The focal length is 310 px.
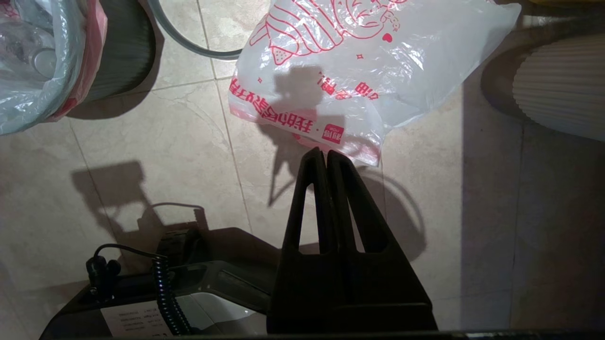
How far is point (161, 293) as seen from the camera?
409 millimetres

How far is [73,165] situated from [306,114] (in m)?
0.51

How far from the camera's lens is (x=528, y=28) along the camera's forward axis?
1.888 feet

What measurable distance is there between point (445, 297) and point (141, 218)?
29.74 inches

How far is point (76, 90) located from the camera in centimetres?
36.5

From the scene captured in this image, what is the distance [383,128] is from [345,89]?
125 mm

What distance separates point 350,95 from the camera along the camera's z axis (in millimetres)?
479

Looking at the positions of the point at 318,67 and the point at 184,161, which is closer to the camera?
the point at 318,67

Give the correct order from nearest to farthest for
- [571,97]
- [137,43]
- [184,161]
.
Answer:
[571,97] < [137,43] < [184,161]

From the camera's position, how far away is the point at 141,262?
0.71m

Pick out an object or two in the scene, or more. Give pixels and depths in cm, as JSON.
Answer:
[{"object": "small round black plastic bin", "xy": [121, 46], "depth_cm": 45.4}, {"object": "new bag", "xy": [358, 65], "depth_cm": 47.6}]

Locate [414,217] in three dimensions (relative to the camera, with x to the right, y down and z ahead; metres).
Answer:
(0.252, 0.102, 0.696)

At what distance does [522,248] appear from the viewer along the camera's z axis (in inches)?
28.83

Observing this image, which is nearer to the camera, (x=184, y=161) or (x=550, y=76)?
(x=550, y=76)

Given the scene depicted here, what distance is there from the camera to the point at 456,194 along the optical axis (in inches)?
26.91

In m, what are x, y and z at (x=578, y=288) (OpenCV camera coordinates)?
(0.698, 0.294, 0.772)

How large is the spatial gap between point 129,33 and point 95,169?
315 millimetres

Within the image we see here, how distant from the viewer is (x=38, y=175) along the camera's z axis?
0.64 metres
